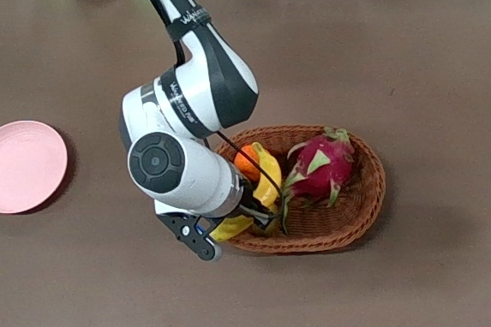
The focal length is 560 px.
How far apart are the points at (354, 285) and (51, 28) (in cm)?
88.0
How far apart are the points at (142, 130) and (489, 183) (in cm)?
71.5
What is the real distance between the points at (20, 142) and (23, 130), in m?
0.03
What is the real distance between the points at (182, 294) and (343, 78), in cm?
54.8
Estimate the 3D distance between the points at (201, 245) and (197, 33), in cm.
30.6
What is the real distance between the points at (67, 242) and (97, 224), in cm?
6.4
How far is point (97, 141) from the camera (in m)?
1.17
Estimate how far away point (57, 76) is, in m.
1.23
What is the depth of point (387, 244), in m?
1.09
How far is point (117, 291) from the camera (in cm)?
106.1
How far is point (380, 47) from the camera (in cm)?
123.7
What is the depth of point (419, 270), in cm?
107.1
